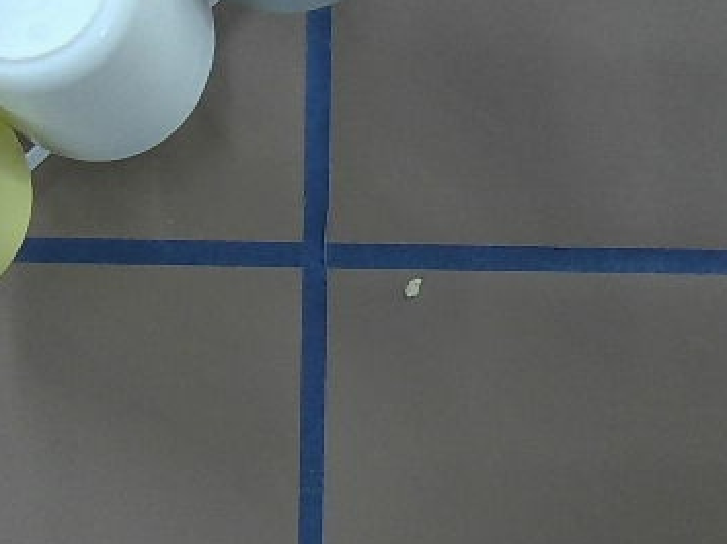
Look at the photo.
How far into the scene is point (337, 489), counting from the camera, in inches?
Its depth is about 15 inches.

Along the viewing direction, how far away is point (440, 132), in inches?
That's 15 inches.

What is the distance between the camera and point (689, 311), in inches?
I'd say 15 inches.

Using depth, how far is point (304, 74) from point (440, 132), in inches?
Just about 2 inches.

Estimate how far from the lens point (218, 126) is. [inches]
Approximately 15 inches.

